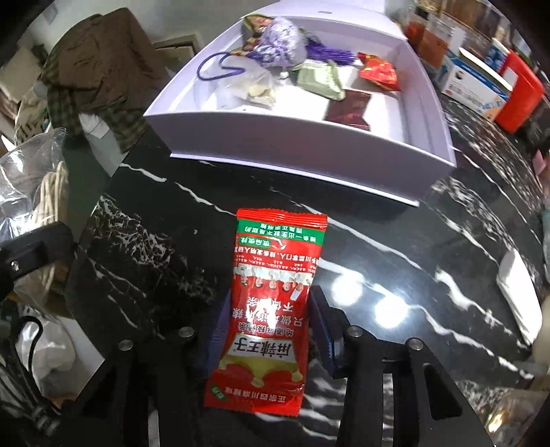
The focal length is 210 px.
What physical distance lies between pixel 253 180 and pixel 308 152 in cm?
5.0

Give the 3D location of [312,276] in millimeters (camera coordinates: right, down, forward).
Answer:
(23, 24, 116)

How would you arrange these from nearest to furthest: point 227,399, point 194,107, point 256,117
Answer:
1. point 227,399
2. point 256,117
3. point 194,107

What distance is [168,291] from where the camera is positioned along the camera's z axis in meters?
0.143

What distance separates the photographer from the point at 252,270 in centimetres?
11.7

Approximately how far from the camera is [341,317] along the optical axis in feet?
0.284

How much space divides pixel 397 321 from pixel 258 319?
9.7cm

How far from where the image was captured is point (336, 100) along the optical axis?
166mm

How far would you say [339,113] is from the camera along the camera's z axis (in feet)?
0.518

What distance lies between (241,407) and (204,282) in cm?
8.8

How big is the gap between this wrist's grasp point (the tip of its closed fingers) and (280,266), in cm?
2.3

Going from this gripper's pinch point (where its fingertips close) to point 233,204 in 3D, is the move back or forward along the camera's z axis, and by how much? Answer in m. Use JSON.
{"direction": "forward", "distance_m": 0.027}

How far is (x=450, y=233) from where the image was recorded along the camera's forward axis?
0.131 metres

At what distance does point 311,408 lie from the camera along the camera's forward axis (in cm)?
11.0

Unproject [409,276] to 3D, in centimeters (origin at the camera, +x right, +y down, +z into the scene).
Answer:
(10.0, 3.1, 12.8)

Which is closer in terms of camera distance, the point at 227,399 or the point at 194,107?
the point at 227,399

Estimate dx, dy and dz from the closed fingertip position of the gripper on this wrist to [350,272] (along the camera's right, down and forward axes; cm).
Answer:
(5.2, -1.1, 0.5)

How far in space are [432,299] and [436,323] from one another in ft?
0.065

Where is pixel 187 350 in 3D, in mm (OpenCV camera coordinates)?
(-32, 44, 67)

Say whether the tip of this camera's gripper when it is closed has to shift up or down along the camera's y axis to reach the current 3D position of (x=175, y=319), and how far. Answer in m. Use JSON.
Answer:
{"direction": "down", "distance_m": 0.026}

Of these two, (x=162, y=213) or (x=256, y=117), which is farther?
(x=162, y=213)

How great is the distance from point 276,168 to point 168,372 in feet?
0.479

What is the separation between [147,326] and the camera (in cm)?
13.7

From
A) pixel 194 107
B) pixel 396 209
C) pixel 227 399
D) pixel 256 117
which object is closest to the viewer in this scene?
pixel 227 399

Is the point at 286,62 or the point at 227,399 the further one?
the point at 286,62

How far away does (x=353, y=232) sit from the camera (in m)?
0.141

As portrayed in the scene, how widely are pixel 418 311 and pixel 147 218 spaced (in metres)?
0.231
